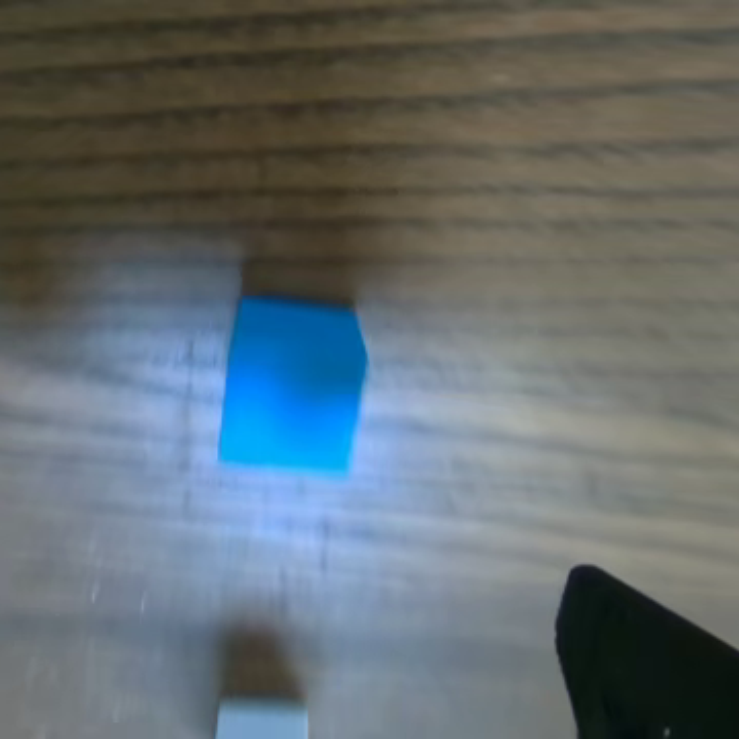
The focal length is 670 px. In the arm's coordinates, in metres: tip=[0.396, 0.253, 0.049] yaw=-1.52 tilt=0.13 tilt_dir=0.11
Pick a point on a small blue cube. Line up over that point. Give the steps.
Small blue cube: at (296, 378)
Spot straight below the gripper: (277, 467)
Offset right in the image ≈ 0.003 m
Offset up in the image ≈ 0.019 m
Image right, in the arm's axes = (cos(yaw), sin(yaw)) = (cos(-1.52), sin(-1.52)) = (0.051, -0.999)
Image up, in the arm's axes = (-sin(yaw), cos(yaw)) = (0.999, 0.051)
Move = offset right × image right + offset up × image up = 0.003 × (0.051, -0.999) + 0.019 × (0.999, 0.051) = (0.019, -0.002) m
Goal = tip + move = (0.396, 0.253) + (0.019, -0.002) = (0.415, 0.251) m
Distance to move = √(0.019² + (-0.002)²) = 0.019 m
Lined up before the move (within 0.02 m)? 0.019 < 0.02, so yes
